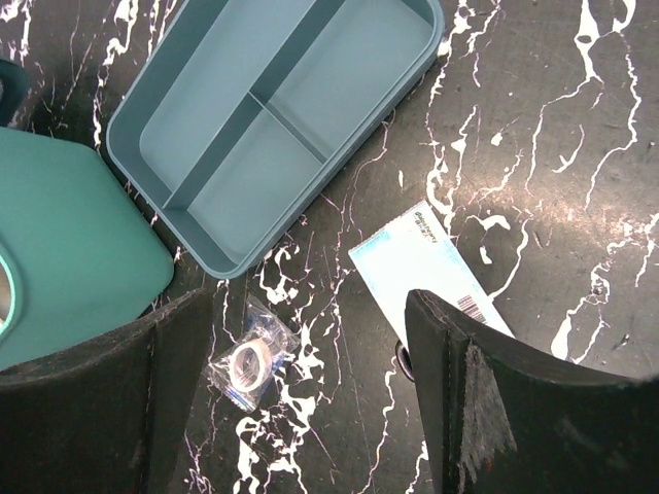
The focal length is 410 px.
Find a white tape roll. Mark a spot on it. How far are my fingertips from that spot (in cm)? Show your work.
Where the fingertips would meet: at (308, 296), depth ≈ 14.9 cm
White tape roll: at (245, 380), depth ≈ 29.1 cm
Forward = object depth - fingertip depth = 29.1 - 14.9 = 14.2 cm
Right of the fingertips ≈ -5.3 cm
Down from the fingertips ≈ 7.6 cm
Total distance = √(forward² + right² + down²) = √(14.2² + (-5.3)² + 7.6²) = 17.0 cm
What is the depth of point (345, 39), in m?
0.258
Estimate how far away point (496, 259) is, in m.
0.237
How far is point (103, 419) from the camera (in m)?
0.073
